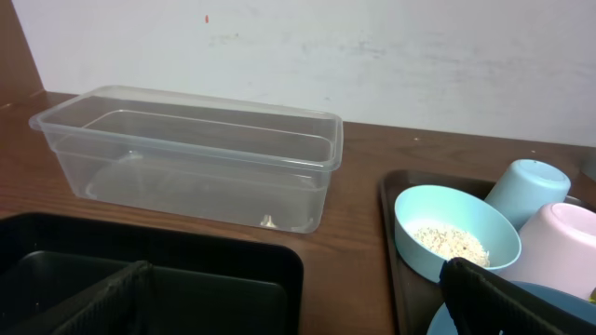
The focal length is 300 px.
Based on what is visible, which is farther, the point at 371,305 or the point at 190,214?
the point at 190,214

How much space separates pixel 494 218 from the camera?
0.317 metres

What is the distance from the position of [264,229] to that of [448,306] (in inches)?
10.36

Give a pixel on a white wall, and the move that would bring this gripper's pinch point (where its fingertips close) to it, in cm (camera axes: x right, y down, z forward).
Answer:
[373,56], offset (13.4, -23.7, 45.2)

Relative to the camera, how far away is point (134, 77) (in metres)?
0.594

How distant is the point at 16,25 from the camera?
0.550 m

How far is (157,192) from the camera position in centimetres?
33.0

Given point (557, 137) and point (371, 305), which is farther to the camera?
point (557, 137)

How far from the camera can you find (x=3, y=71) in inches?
21.37

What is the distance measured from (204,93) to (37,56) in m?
0.327

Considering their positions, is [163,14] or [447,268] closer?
[447,268]

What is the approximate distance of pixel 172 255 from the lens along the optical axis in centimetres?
27.7

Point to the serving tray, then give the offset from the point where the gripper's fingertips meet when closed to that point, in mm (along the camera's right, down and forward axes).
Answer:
(399,265), offset (103, 67, 217)

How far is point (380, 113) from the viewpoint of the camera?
1.982 ft

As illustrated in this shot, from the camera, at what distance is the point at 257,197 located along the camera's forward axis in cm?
31.7

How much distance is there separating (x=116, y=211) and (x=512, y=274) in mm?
417

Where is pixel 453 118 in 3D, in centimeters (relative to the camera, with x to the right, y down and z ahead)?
(30.5, -9.9, 60.1)

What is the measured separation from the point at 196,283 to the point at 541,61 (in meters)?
0.662

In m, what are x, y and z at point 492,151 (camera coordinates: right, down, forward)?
(0.357, -0.032, 0.560)
